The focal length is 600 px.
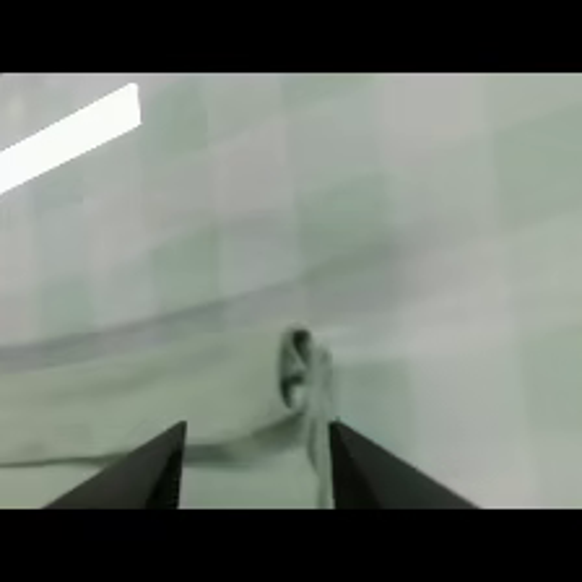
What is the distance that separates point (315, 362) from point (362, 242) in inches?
2.06

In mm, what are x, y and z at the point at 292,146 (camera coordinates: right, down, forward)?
(17, -75, 254)

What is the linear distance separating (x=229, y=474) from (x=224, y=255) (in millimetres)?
98

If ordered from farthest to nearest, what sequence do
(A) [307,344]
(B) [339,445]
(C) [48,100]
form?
(C) [48,100] > (A) [307,344] > (B) [339,445]

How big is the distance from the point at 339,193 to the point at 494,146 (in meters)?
0.060

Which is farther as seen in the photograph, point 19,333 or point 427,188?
point 19,333

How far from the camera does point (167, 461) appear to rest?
164mm

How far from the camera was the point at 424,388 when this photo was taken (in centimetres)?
22.6

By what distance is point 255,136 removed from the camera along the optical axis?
0.861 feet

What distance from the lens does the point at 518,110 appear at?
0.210m

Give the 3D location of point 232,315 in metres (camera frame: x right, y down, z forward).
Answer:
(-0.009, -0.004, 0.267)

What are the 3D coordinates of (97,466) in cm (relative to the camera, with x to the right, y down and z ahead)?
(-7.9, 7.3, 30.3)

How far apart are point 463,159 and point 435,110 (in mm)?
22

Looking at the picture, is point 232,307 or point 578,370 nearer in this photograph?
point 578,370

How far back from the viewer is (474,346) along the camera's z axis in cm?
21.8

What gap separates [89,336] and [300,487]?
0.134m

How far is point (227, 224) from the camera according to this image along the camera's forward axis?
269mm

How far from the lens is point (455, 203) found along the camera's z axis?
0.221 m

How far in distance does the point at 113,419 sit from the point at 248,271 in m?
0.104

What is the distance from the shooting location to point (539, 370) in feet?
0.681

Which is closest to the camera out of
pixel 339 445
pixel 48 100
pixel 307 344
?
pixel 339 445

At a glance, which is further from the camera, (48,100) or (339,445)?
(48,100)

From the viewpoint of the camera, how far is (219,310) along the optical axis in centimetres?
27.0
